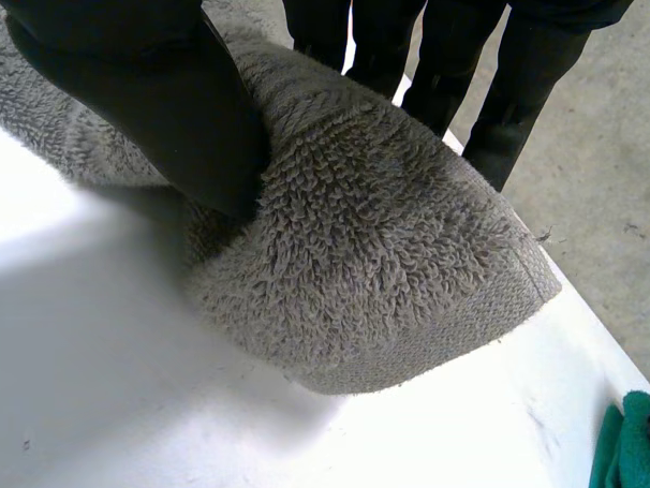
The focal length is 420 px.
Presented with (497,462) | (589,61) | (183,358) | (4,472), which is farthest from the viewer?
(589,61)

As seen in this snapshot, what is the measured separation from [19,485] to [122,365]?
1.56 inches

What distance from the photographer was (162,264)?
0.169m

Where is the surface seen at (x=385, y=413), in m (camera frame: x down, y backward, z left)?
(0.083, -0.207, -0.030)

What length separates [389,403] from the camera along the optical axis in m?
0.212

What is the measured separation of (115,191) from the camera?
17.1cm

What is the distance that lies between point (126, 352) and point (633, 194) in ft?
2.108

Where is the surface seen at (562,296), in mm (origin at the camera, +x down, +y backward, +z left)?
(68, -544, -307)

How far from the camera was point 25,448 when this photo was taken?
0.112 metres

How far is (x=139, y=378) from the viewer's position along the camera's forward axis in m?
0.140

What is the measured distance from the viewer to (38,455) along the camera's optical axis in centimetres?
11.3

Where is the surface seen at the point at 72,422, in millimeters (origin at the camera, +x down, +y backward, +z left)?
(51, -121, 73)

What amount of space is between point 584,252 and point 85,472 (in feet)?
2.165

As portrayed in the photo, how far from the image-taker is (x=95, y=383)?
0.131 meters

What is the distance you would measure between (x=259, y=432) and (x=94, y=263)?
0.086 meters

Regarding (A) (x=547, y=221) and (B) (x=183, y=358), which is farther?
(A) (x=547, y=221)

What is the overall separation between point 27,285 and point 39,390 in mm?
34

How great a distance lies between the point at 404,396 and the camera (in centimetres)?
22.3

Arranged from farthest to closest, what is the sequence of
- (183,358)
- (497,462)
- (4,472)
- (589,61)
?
(589,61) > (497,462) > (183,358) > (4,472)

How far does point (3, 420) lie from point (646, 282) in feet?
2.302

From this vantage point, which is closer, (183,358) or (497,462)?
(183,358)

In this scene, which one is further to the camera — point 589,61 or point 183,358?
point 589,61

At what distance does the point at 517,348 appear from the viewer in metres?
0.353
